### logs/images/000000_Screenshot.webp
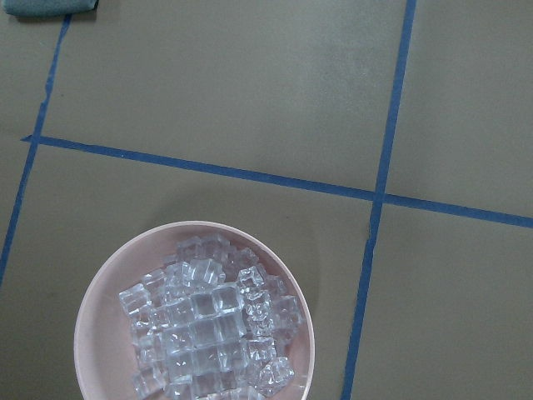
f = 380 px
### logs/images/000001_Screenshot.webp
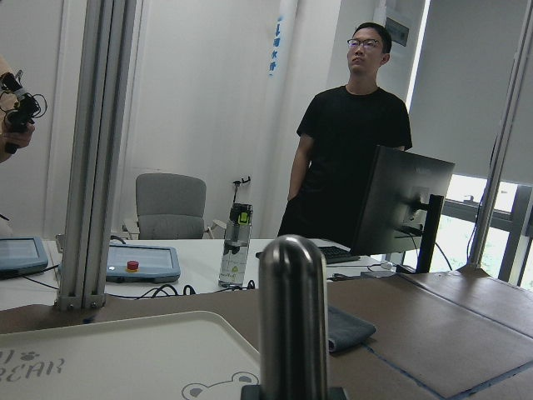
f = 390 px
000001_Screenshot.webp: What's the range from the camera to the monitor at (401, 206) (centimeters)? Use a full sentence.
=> The camera sees the monitor at (401, 206) at a depth of 120.8cm.
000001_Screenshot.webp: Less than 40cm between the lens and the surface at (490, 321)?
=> no
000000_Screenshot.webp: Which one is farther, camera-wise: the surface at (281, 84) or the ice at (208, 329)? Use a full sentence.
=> Given the surface at (281, 84) and the ice at (208, 329), the farther one from the lens is the surface at (281, 84).
